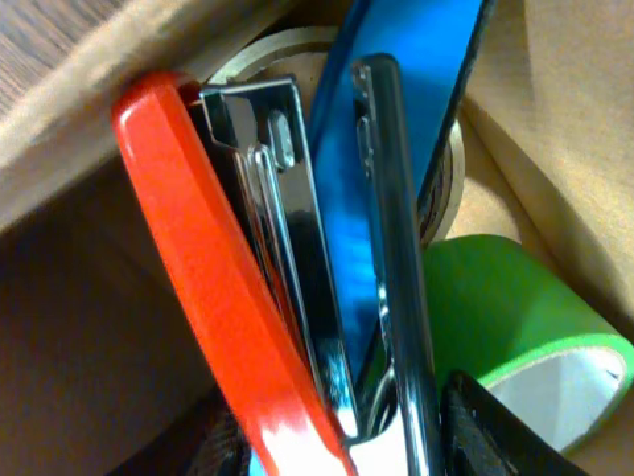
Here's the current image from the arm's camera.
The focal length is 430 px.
| in-hand camera vertical offset from the gripper axis to the red stapler at x=215, y=277 | 40 mm up |
| end effector centering move for the flat blue packet at x=435, y=66 | 15 mm to the right, 66 mm up |
| offset from gripper axis to the tan tape roll at x=281, y=48 | 20 mm to the left, 67 mm up |
| the flat blue packet at x=435, y=66 offset from the gripper tips along pointing direction | 10 mm |
| the red stapler at x=215, y=277 offset left or right of the fingertips | 19 mm to the left |
